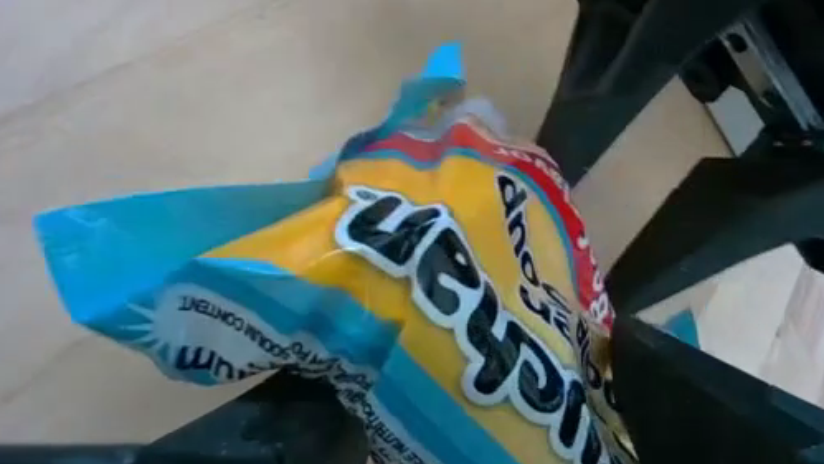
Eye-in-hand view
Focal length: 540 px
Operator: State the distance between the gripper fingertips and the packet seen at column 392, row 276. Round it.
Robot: 4 cm
